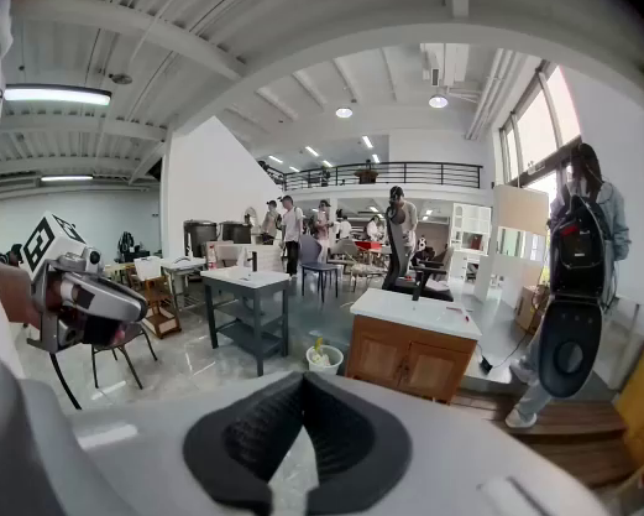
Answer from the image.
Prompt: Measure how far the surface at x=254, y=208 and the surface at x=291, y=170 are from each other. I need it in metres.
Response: approx. 4.19 m

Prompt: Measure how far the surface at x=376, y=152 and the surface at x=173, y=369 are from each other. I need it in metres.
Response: approx. 8.12 m

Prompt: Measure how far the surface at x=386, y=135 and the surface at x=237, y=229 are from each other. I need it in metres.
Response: approx. 6.15 m

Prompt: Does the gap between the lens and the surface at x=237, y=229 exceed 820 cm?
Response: no

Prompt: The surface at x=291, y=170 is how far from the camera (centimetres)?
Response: approx. 796 cm

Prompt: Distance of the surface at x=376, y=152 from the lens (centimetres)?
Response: approx. 666 cm

